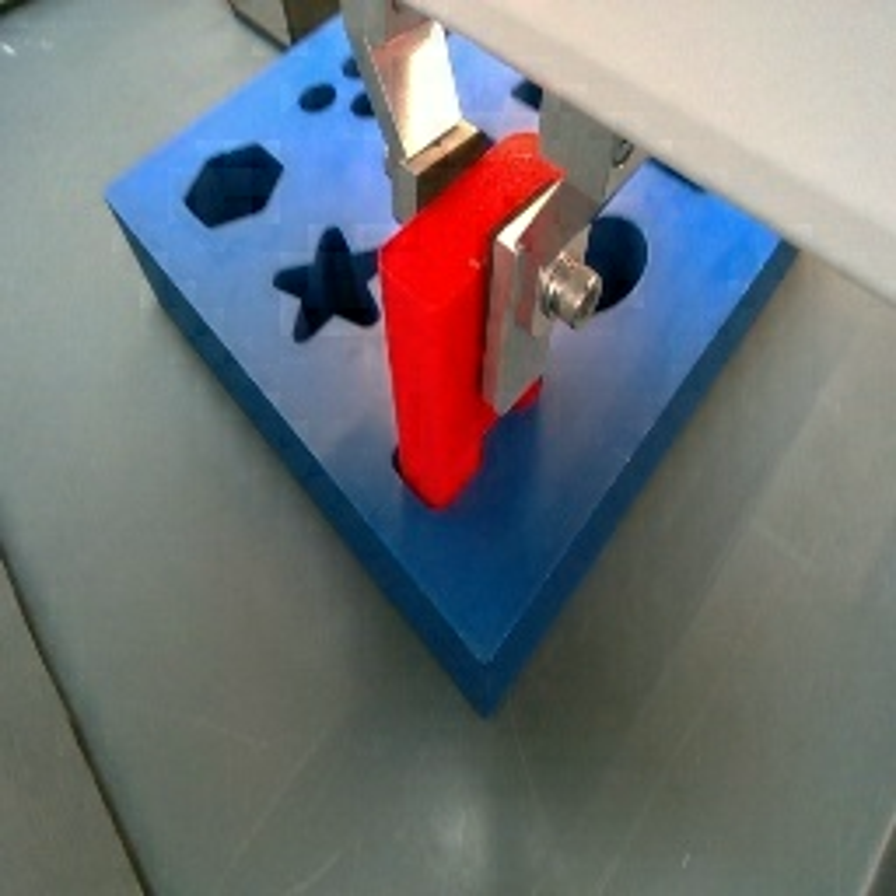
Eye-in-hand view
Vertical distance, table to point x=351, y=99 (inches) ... 1.9
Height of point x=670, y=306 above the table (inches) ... 1.9
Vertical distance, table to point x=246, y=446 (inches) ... 0.0
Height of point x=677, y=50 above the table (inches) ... 6.3
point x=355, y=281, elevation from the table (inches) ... 1.4
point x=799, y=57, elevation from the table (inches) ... 6.4
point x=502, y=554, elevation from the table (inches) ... 1.9
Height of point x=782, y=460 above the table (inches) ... 0.0
